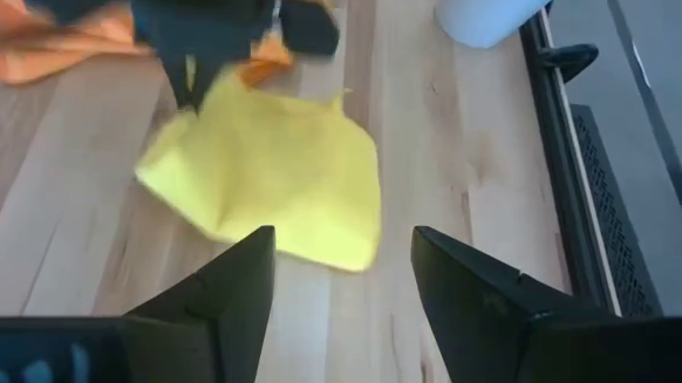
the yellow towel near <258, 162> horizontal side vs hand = Left.
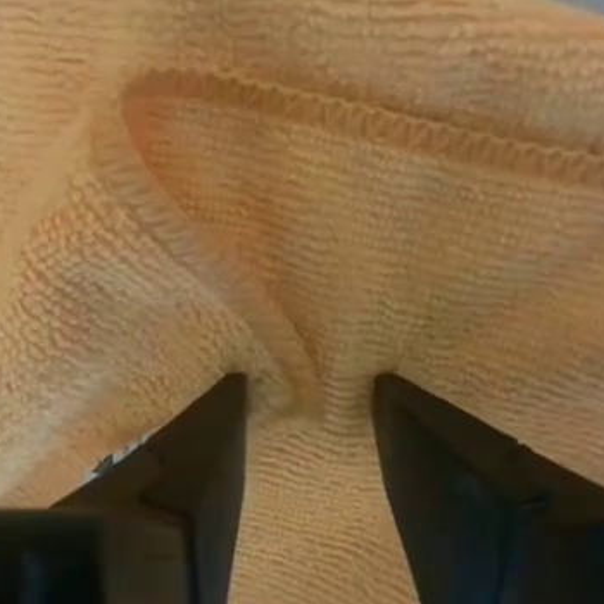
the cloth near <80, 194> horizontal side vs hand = Left.
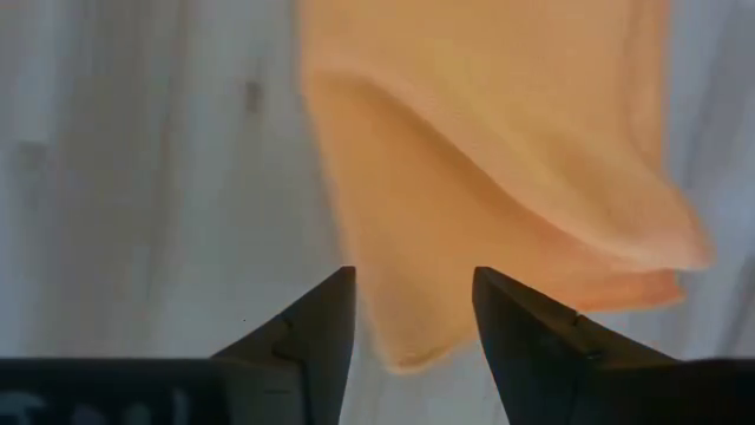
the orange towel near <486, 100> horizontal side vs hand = Right.
